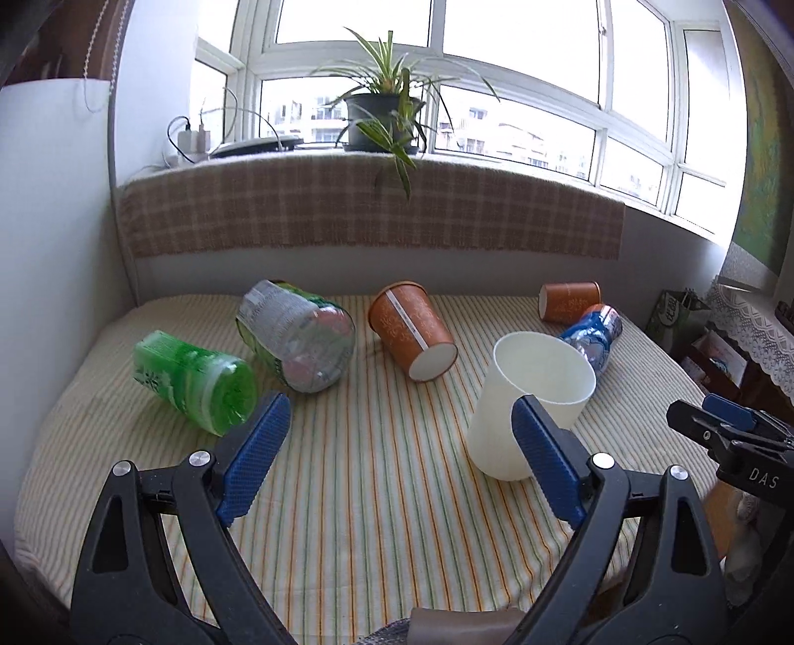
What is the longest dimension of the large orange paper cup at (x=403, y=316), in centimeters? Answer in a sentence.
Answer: The span of the large orange paper cup at (x=403, y=316) along its longest direction is 10.2 cm.
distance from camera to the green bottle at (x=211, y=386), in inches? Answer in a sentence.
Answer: The estimated depth of the green bottle at (x=211, y=386) from the camera is 7.1 in.
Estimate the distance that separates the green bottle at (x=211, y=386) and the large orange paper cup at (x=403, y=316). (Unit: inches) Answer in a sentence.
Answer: The vector from the green bottle at (x=211, y=386) to the large orange paper cup at (x=403, y=316) has a length of 7.0 in.
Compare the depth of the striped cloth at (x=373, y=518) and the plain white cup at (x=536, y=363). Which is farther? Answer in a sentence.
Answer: Out of the striped cloth at (x=373, y=518) and the plain white cup at (x=536, y=363), the one further from the camera is the plain white cup.
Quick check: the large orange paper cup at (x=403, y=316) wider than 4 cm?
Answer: yes
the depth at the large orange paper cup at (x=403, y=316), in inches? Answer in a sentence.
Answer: The large orange paper cup at (x=403, y=316) lies at roughly 11.2 in from the camera.
